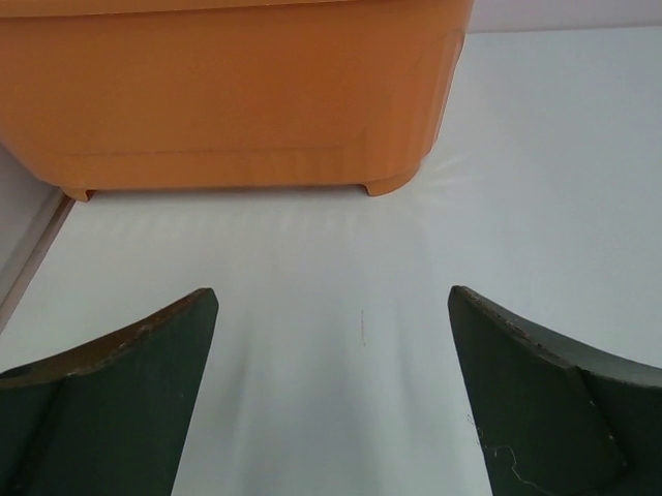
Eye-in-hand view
**Question:** Depth-wise, pixel (629,344) or pixel (533,166): which comes first?
**Answer:** It's pixel (629,344).

**Question:** How far away from the viewer does pixel (589,273) sit? I need it in cm.
**Answer:** 27.9 centimetres, roughly.

**Question:** Can you tell me whether pixel (487,258) or pixel (79,198) is closer to the camera?
**Answer:** Going with pixel (487,258).

